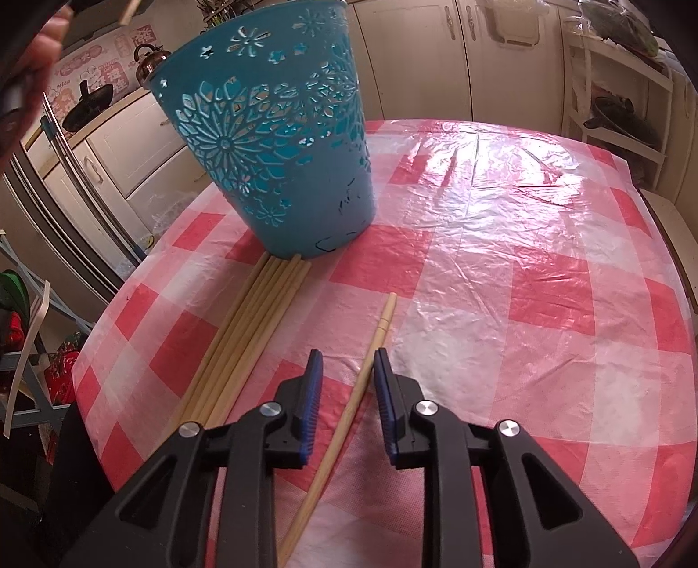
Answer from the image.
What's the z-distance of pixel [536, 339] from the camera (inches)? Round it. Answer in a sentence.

The depth is 4 inches.

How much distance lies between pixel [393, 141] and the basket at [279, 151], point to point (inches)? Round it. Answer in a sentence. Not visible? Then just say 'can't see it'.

The distance is about 8 inches.

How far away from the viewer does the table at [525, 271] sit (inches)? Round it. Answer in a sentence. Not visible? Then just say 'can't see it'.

The camera is 5 inches from the table at [525, 271].

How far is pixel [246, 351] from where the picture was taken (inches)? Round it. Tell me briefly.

Somewhere near 6 inches.

